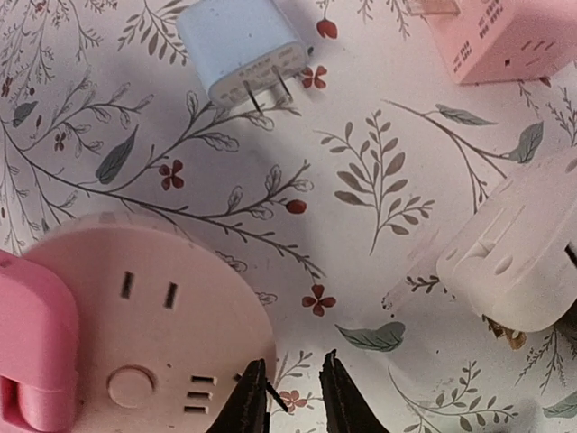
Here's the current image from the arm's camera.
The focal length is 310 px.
**Question:** Estimate depth: pixel (156, 84). I need it in centimeters.
**Answer:** 13.3 centimetres.

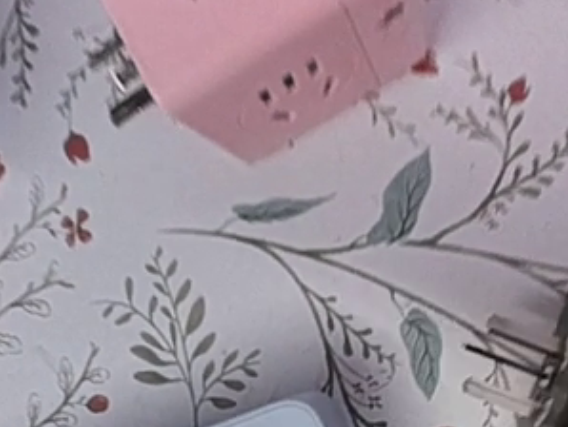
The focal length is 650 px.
**Question:** Estimate depth: pixel (48, 170). I need it in centimeters.
**Answer:** 20.6 centimetres.

